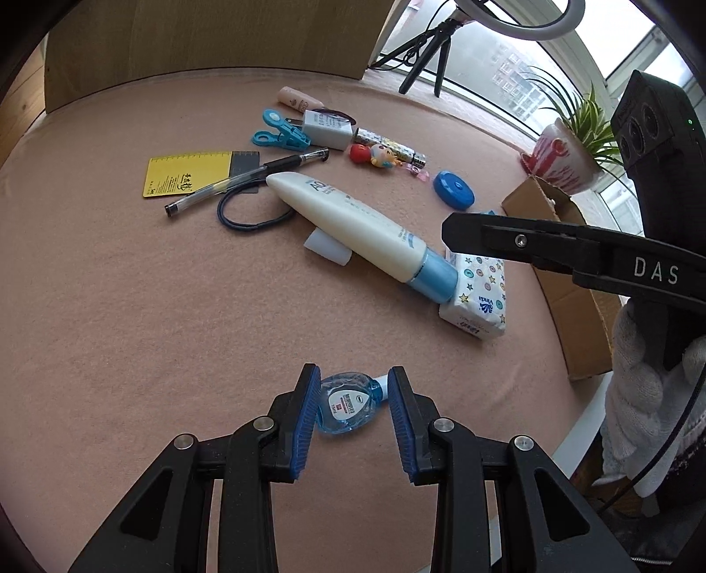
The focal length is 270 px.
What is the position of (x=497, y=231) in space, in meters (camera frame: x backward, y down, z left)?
(-0.098, -0.028, -0.059)

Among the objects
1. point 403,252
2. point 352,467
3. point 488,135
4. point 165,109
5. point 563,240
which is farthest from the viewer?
point 488,135

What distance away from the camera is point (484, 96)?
554 mm

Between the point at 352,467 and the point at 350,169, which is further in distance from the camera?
the point at 350,169

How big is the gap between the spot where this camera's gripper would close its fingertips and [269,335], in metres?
0.051

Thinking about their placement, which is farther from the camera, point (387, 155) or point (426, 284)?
point (387, 155)

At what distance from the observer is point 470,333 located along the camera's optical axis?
192 mm

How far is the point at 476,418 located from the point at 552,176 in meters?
0.507

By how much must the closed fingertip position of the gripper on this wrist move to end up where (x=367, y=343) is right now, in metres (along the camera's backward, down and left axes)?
(-0.035, -0.009, -0.009)

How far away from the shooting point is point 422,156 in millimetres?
263

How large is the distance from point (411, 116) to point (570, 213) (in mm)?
303

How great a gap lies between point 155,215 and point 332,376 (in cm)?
15.8

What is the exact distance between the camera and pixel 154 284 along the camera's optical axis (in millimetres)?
130

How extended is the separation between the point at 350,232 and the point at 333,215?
15mm

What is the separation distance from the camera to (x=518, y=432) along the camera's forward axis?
18.1cm

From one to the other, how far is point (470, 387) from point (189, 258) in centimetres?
20.8

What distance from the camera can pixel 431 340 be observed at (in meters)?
0.183

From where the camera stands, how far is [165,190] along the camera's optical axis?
15.2 centimetres

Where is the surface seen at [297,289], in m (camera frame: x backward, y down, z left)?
(-0.162, -0.007, 0.034)

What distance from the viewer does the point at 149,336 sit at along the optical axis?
11.9cm

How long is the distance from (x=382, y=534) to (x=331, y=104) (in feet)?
1.343

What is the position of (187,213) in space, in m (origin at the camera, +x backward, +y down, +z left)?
(-0.153, -0.059, 0.113)

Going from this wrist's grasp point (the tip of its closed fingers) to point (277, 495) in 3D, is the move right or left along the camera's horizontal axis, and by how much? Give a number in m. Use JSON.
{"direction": "left", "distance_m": 0.039}

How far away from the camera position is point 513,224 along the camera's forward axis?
0.097 meters

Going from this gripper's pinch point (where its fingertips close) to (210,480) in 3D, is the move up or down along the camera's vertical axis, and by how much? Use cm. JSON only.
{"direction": "down", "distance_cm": 1.7}

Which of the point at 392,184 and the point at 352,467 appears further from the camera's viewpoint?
the point at 392,184

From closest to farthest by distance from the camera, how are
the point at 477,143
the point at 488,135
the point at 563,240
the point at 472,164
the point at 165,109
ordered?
1. the point at 563,240
2. the point at 165,109
3. the point at 472,164
4. the point at 477,143
5. the point at 488,135
